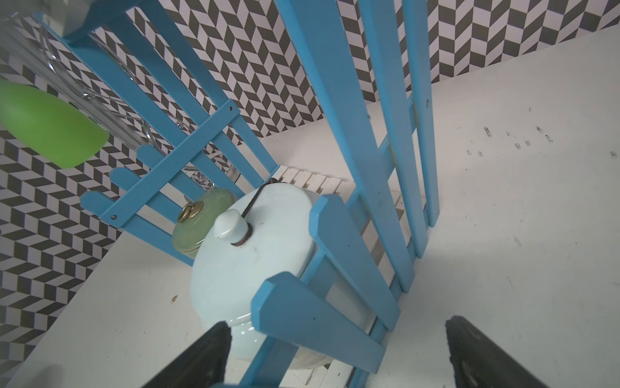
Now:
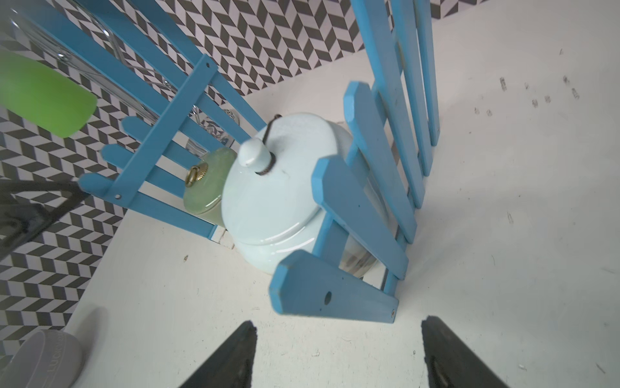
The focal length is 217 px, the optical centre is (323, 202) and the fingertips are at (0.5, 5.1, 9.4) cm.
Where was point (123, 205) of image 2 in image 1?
[117, 226]
